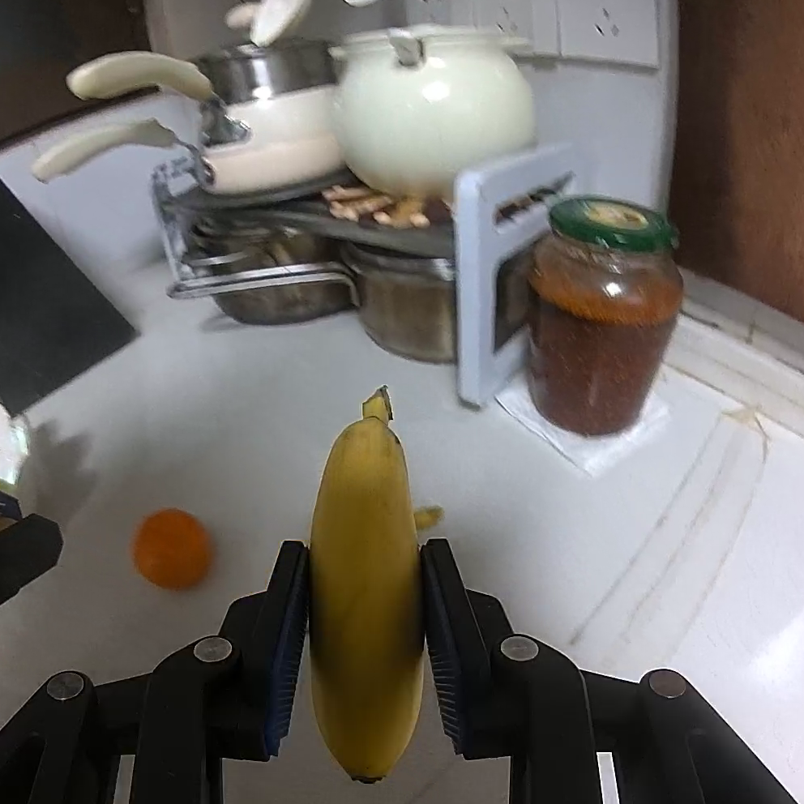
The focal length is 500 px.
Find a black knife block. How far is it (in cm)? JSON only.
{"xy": [42, 324], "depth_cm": 41.4}
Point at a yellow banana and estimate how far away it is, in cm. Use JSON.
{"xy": [366, 628], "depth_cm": 9.9}
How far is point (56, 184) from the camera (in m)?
0.441
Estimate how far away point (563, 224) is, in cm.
25.7
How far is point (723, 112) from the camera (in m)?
0.218
